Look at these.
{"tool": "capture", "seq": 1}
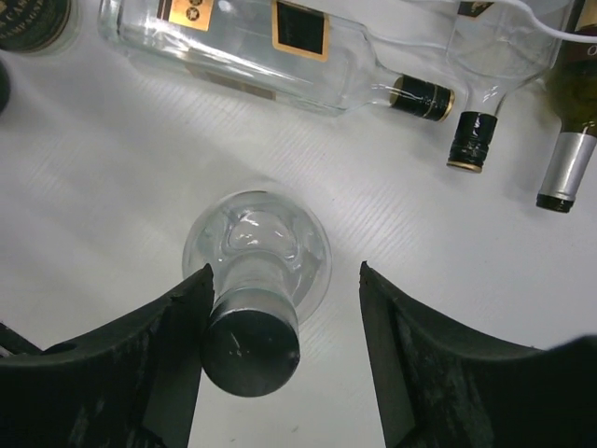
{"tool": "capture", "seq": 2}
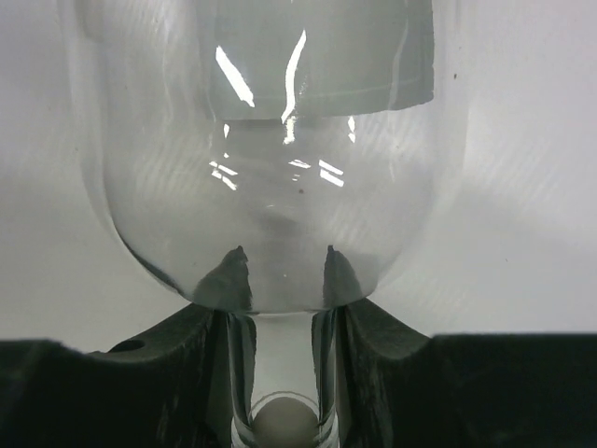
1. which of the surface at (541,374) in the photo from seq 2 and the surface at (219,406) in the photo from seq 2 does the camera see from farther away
The farther one is the surface at (219,406) in the photo from seq 2.
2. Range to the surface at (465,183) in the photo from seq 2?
Close to 17.6 centimeters.
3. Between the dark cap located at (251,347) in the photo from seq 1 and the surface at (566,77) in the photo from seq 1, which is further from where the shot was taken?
The surface at (566,77) in the photo from seq 1.
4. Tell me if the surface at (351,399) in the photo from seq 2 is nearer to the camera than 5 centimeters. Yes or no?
No
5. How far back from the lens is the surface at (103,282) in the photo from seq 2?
17.6 centimeters or so.
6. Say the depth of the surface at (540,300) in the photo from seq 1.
Roughly 39.4 centimeters.
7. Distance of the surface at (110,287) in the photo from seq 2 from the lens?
It's about 17.8 centimeters away.
